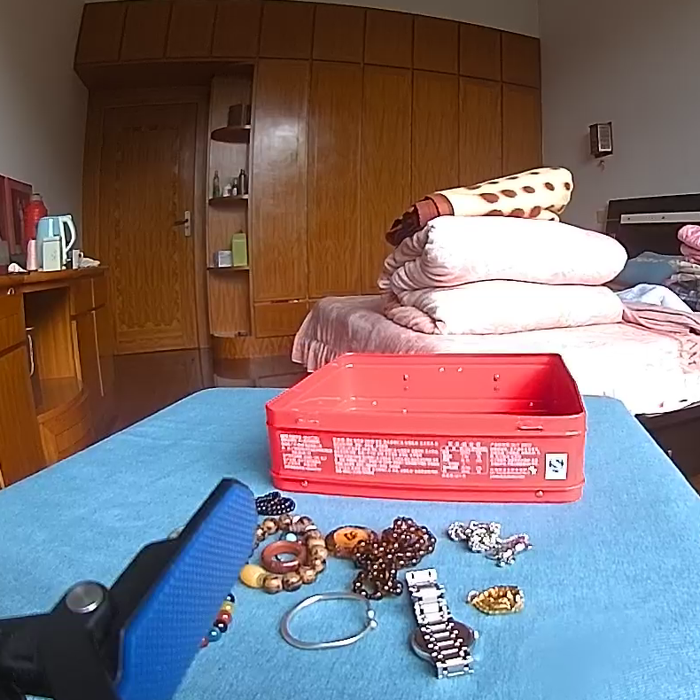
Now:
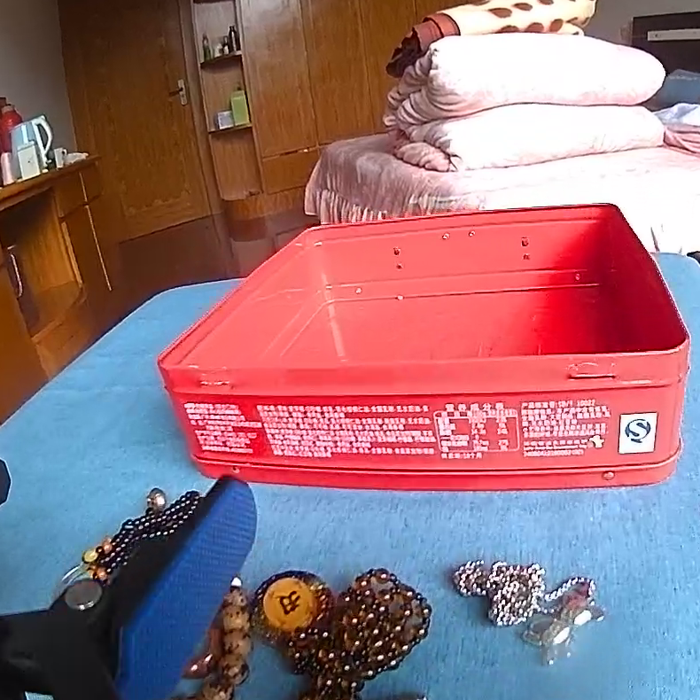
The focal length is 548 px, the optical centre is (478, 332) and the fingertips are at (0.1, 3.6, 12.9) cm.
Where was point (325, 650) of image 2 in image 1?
[375, 553]
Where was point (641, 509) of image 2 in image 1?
[558, 513]
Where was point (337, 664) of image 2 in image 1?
[383, 558]
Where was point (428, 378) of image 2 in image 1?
[439, 425]
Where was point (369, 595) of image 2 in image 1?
[401, 530]
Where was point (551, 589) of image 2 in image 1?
[503, 537]
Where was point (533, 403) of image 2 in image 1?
[497, 443]
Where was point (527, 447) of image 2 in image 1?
[492, 472]
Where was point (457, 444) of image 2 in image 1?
[452, 468]
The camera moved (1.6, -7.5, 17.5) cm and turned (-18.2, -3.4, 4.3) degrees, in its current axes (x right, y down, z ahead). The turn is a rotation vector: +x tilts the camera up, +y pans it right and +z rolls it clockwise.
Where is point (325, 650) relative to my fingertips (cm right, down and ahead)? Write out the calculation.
Same point in image 1: (375, 553)
Lens distortion: too large to triangulate
Depth: about 15.3 cm
Right of the camera: about -5.0 cm
Down from the camera: about 10.5 cm
From the fingertips = (right, down, depth) - fingertips = (-5.0, 10.5, 15.3) - (0.1, 3.6, 12.9) = (-5.1, 6.9, 2.4) cm
Would the fingertips close on that exact spot? no
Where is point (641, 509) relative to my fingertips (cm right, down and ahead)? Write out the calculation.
Same point in image 1: (558, 513)
Lens distortion: significant, but it mostly cancels in the depth
Without the rotation = (558, 513) rotated by (18.2, 3.4, -4.3) degrees = (593, 326)
Parallax in y = 326 - 509 = -183 px
Pixels from centre = 326 - 332 = -6 px
Depth = (focal length * move down - pixels from centre * move ahead) / parallax = (548 * (-7.5) - (-6) * 17.5) / (-183) = (-4110 - (-105)) / (-183) = -4005 / (-183) = 21.9 cm
Right of the camera: about 7.0 cm
Down from the camera: about 7.6 cm
From the fingertips = (right, down, depth) - fingertips = (7.0, 7.6, 21.9) - (0.1, 3.6, 12.9) = (6.9, 4.0, 9.0) cm
Would the fingertips close on that exact spot? no
